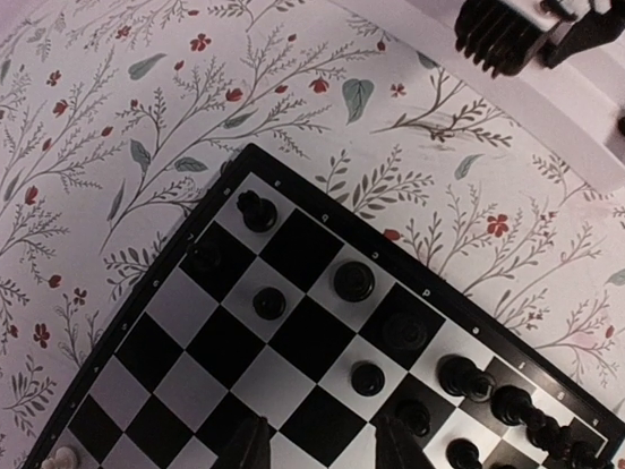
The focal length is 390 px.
Depth of the point at 320,97 from the viewer? Approximately 230 millimeters.
Depth of the point at 360,215 from the viewer? Approximately 211 millimeters.
Depth of the point at 502,445 from the viewer? Approximately 160 millimeters.
Depth of the point at 506,431 from the viewer? Approximately 162 millimeters.
